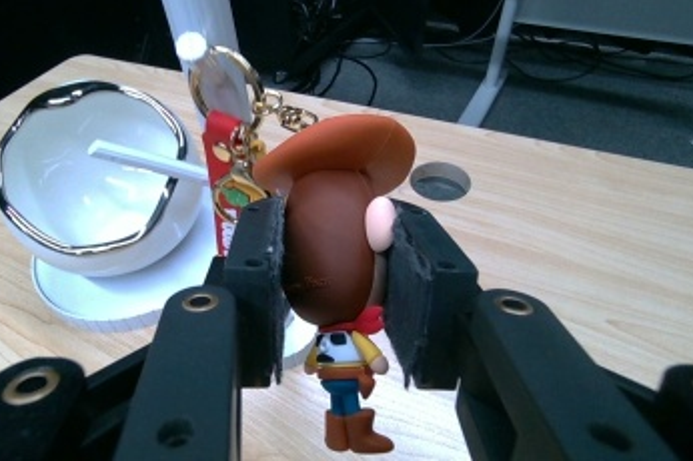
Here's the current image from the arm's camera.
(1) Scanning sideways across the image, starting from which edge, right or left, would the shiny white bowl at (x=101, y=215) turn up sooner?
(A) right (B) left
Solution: B
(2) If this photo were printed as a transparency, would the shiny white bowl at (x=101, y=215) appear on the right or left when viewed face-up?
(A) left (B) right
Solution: A
